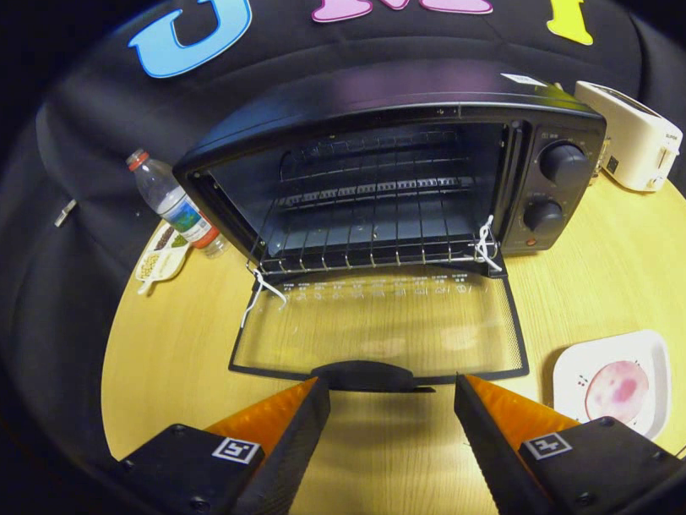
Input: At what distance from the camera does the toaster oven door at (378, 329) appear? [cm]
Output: ~25.5 centimetres
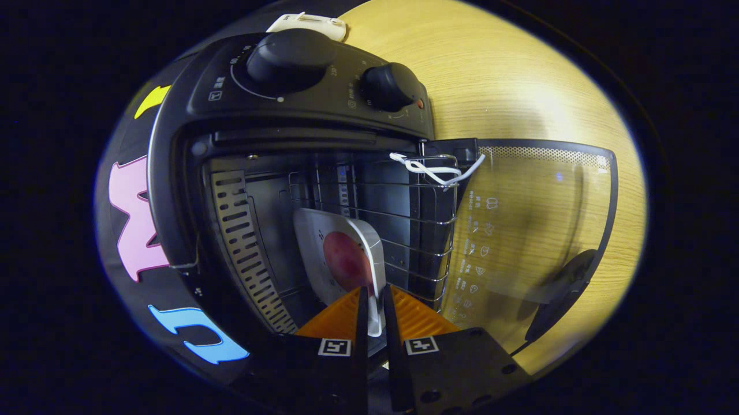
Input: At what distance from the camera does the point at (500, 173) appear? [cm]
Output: ~11.6 centimetres
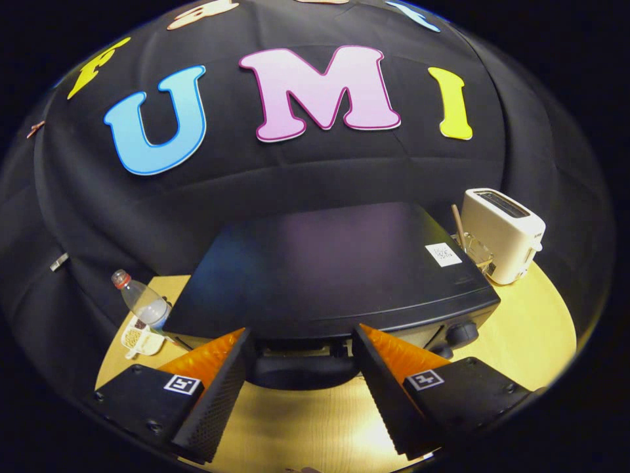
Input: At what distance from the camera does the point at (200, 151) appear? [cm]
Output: ~42.6 centimetres
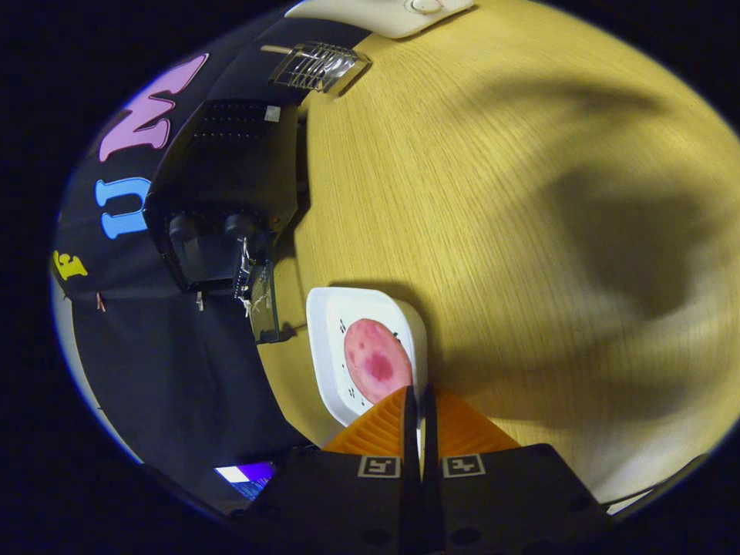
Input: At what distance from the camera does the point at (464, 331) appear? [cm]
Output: ~12.4 centimetres
